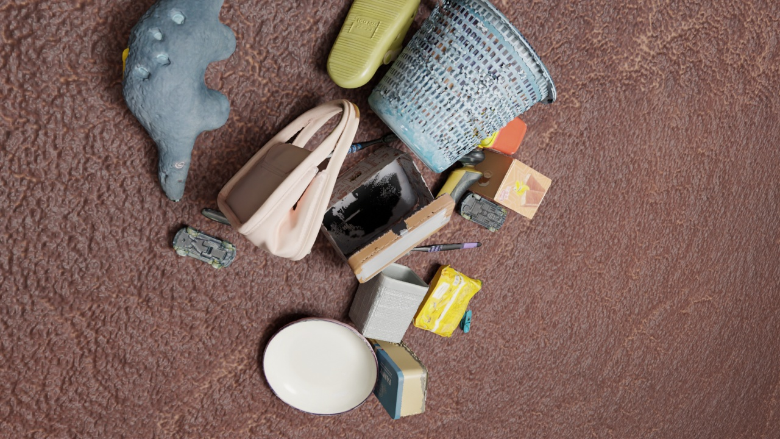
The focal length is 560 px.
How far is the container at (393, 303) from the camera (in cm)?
94.7
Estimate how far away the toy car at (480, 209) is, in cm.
100.6
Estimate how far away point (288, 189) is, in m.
0.720
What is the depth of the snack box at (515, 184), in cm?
97.3
